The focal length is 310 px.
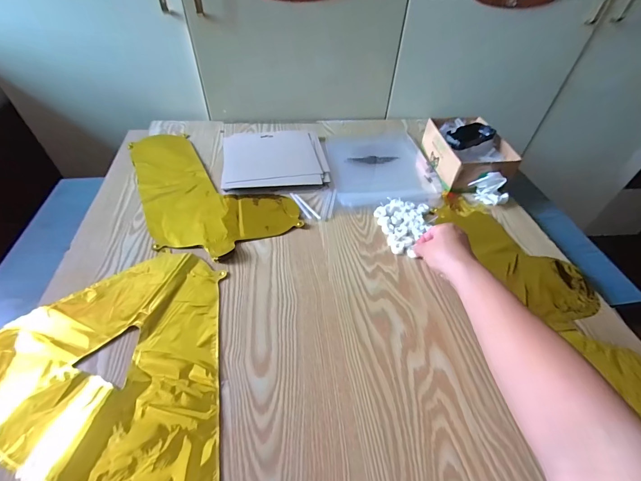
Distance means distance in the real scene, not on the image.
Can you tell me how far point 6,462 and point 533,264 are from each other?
70.0cm

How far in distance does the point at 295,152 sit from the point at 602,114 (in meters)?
2.04

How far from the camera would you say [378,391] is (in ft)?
1.19

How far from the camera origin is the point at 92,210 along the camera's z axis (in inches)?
21.78

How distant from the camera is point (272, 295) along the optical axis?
1.478 ft

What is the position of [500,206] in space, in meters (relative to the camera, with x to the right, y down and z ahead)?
(0.351, -0.066, 0.607)

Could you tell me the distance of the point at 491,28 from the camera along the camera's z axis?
0.84 metres

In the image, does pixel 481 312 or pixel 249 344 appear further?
pixel 249 344

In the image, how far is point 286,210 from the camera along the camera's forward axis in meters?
0.57

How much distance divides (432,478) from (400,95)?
102.0 cm

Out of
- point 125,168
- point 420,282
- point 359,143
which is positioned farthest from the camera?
point 359,143

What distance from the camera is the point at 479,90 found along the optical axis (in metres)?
0.95

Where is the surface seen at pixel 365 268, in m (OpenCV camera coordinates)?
(0.072, 0.045, 0.492)

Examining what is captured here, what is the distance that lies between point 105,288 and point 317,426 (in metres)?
0.33

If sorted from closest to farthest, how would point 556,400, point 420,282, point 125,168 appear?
1. point 556,400
2. point 420,282
3. point 125,168

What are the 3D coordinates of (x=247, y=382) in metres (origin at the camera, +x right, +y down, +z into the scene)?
(-0.086, 0.167, 0.366)

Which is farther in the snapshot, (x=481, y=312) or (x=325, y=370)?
(x=325, y=370)

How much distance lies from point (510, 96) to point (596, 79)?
1252 millimetres

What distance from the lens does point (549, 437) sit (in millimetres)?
250

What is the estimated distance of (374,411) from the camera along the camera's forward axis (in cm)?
35.0

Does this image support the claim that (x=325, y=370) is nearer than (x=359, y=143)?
Yes

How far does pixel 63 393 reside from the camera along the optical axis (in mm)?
351

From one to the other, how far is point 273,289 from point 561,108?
2.25m
